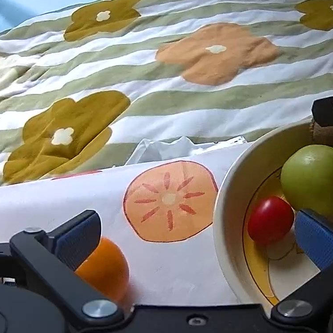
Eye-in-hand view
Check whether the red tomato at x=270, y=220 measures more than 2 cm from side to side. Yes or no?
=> yes
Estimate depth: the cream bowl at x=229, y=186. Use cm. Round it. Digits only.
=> 23
